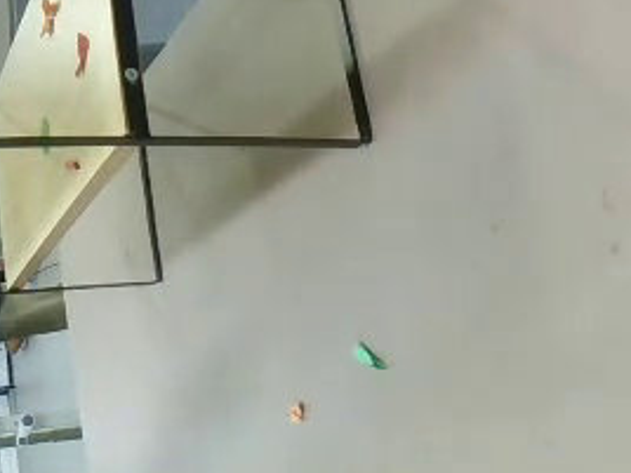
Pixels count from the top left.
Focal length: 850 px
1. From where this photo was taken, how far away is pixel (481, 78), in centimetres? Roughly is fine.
45 centimetres
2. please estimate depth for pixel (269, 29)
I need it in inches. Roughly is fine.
25 inches
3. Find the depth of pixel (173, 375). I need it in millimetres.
849 millimetres
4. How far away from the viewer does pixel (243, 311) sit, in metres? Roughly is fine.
0.70 metres
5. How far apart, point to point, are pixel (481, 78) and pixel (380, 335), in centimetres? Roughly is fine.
18 centimetres
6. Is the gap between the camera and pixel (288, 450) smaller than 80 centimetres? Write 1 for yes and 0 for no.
1
